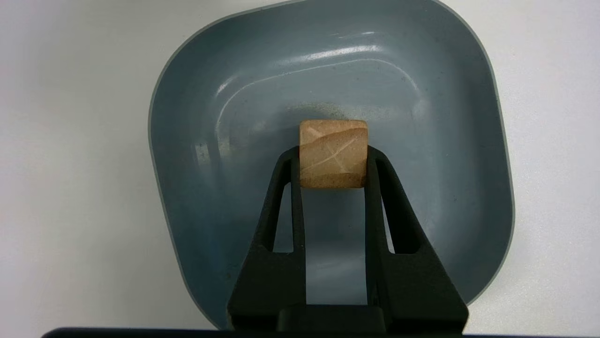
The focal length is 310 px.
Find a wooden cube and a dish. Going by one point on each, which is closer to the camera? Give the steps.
Wooden cube: at (333, 162), depth: about 11.0 cm
Dish: at (450, 188), depth: about 13.6 cm
Comparison: 11.0 < 13.6
Closer to the camera: wooden cube
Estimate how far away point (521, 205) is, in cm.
14.5
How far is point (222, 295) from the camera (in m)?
0.132
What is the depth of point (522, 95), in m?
0.140
